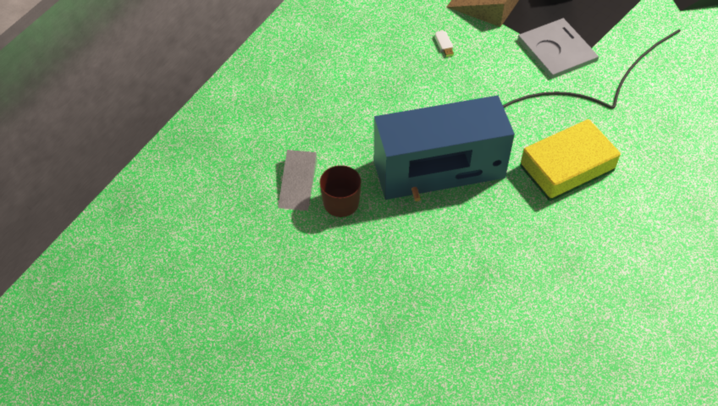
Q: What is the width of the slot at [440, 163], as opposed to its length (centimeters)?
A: 3.5 centimetres
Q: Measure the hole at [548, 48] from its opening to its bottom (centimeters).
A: 0.4 centimetres
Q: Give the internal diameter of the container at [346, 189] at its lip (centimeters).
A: 5.1 centimetres
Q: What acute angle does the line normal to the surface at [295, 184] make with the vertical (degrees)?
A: 14 degrees
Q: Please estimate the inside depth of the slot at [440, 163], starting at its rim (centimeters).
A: 2.2 centimetres
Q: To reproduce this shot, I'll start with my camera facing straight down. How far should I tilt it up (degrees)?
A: 36 degrees
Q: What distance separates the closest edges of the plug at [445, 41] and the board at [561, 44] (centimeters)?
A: 10.1 centimetres
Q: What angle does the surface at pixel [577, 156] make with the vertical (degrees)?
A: 90 degrees
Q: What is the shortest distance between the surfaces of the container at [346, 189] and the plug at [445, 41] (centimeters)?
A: 28.3 centimetres
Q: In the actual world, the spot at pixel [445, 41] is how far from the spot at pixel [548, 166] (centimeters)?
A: 28.8 centimetres
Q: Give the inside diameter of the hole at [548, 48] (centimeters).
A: 3.7 centimetres
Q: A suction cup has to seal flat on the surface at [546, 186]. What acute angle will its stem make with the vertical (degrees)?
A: 90 degrees
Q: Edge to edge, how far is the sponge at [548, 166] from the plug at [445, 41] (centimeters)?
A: 21.8 centimetres
